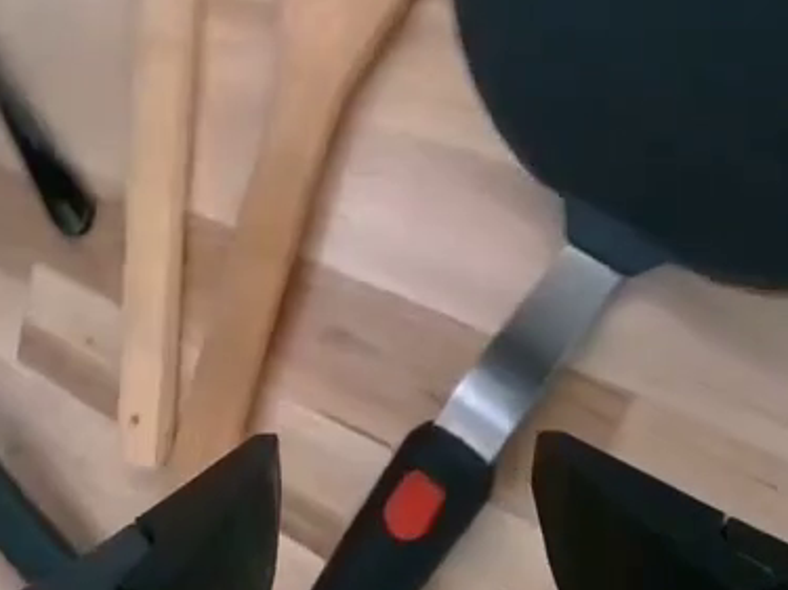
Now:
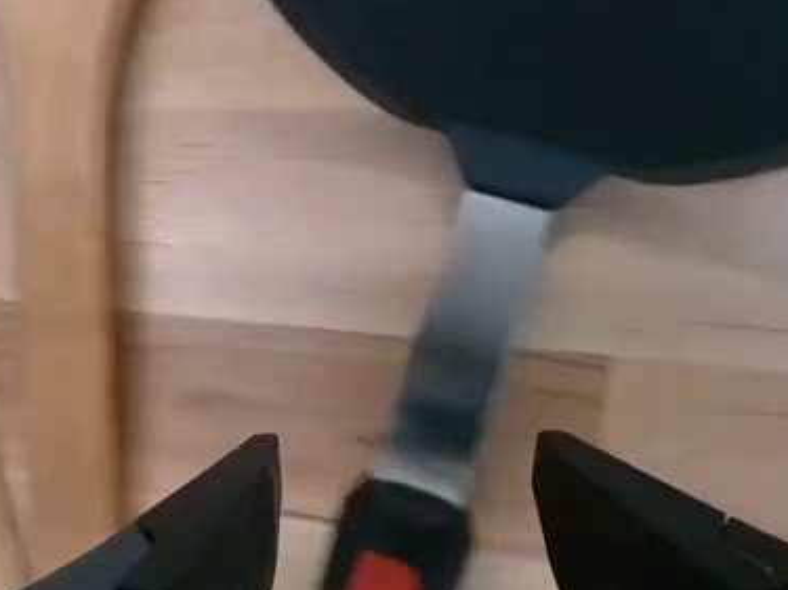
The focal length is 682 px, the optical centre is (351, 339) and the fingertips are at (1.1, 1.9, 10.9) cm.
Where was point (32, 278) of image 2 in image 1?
[249, 214]
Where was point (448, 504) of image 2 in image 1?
[480, 458]
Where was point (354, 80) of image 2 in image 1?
[511, 143]
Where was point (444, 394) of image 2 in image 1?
[502, 382]
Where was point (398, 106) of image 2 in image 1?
[535, 169]
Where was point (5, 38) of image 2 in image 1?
[285, 46]
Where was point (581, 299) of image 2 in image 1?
[626, 346]
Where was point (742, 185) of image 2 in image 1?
[772, 301]
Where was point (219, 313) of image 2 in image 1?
[368, 278]
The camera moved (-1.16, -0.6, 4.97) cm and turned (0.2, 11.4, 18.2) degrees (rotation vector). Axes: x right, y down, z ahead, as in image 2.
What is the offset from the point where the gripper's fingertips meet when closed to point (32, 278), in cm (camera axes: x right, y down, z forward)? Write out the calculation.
Same point in image 1: (249, 214)
Lens distortion: small
Without the rotation = (249, 214) rotated by (-0.2, -11.4, -18.2) degrees = (70, 272)
Disparity in x = 70 - 32 = 38 px
Pixels from centre = 70 - 351 = -281 px
Depth = (focal length * move right - pixels from centre * move ahead) / disparity = (682 * (-1.16) - (-281) * 4.97) / 38 = (-791.12 - (-1396.57)) / 38 = 605.45 / 38 = 15.9 cm
Right of the camera = (x - centre x) * depth / focal length = (32 - 351) * 15.9 / 682 = -7.4 cm
Down from the camera = (y - centre y) * depth / focal length = (278 - 339) * 15.9 / 682 = -1.4 cm
Offset = (right, down, depth) - fingertips = (-7.4, -1.4, 15.9) - (1.1, 1.9, 10.9) = (-8.5, -3.3, 5.0) cm
Is that point where the fingertips would close? no
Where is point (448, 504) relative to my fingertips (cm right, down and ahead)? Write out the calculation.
Same point in image 1: (480, 458)
Lens distortion: small
Without the rotation = (480, 458) rotated by (-0.2, -11.4, -18.2) degrees = (375, 434)
Disparity in x = 375 - 448 = -73 px
Pixels from centre = 375 - 351 = 24 px
Depth = (focal length * move right - pixels from centre * move ahead) / disparity = (682 * (-1.16) - 24 * 4.97) / (-73) = (-791.12 - 119.28) / (-73) = -910.4 / (-73) = 12.5 cm
Right of the camera = (x - centre x) * depth / focal length = (448 - 351) * 12.5 / 682 = 1.8 cm
Down from the camera = (y - centre y) * depth / focal length = (504 - 339) * 12.5 / 682 = 3.0 cm
Offset = (right, down, depth) - fingertips = (1.8, 3.0, 12.5) - (1.1, 1.9, 10.9) = (0.7, 1.1, 1.6) cm
Is that point where the fingertips would close? maybe
